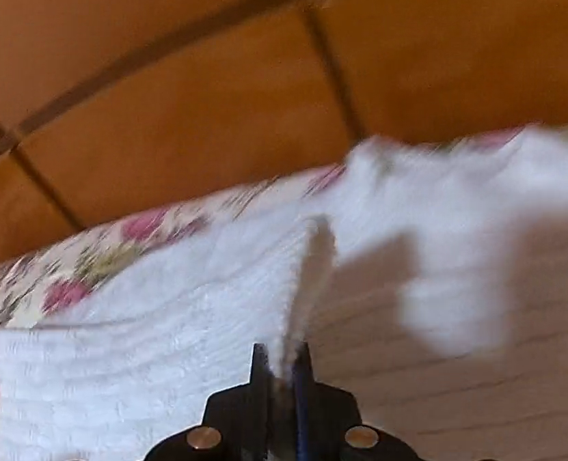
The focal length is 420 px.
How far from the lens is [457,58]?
281mm

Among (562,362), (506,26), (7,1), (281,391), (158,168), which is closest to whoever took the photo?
(281,391)

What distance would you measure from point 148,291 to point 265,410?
0.20 metres

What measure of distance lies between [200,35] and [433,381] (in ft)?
0.96

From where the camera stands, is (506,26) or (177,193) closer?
(506,26)

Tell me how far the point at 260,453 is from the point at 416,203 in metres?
0.17

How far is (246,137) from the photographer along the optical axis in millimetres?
372

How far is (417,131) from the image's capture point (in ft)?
1.09

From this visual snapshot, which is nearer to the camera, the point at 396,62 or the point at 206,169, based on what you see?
the point at 396,62

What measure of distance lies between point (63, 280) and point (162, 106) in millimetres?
190

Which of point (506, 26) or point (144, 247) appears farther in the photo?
point (144, 247)

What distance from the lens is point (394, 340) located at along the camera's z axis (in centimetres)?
18.1

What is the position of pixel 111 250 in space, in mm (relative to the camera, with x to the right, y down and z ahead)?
(-161, 17, 368)

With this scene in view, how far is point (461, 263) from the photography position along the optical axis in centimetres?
19.5

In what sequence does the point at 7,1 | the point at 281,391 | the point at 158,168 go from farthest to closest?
the point at 158,168 > the point at 7,1 > the point at 281,391

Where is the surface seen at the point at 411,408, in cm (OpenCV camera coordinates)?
(5.3, 7.3, 15.7)

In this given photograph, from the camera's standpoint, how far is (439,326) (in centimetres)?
17.8

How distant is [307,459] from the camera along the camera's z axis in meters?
0.07

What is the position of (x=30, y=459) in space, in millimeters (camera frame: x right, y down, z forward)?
(-159, 141, 198)

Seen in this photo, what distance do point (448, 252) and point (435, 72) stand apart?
16.5cm

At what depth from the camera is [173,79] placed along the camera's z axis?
0.34m

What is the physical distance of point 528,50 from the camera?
0.852ft

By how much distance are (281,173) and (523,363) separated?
0.933ft
